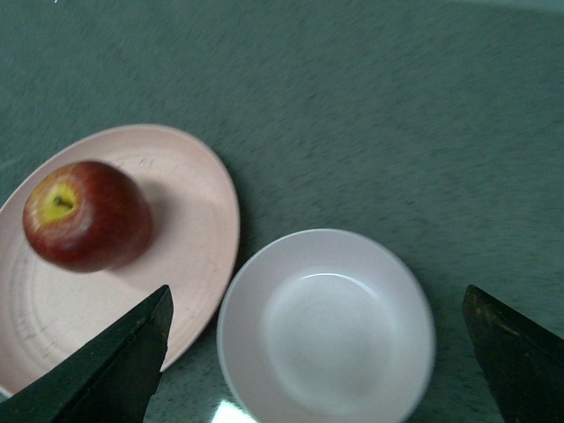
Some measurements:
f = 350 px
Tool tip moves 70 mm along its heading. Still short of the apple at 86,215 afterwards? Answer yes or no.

Yes

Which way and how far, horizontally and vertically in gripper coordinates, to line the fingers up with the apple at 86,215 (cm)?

The sideways and vertical offset from the gripper's axis to the apple at 86,215 is 13.5 cm to the left and 4.3 cm down.

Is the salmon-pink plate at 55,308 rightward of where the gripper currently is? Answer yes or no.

No

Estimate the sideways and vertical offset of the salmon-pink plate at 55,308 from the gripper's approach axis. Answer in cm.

The gripper should go 18.9 cm to the left and 13.4 cm down.

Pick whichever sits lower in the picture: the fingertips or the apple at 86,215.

In the picture, the fingertips appear lower than the apple at 86,215.

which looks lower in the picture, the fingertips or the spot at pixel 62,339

The spot at pixel 62,339 is lower in the picture.

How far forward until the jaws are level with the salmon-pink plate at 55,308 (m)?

I'd say 0.126 m.

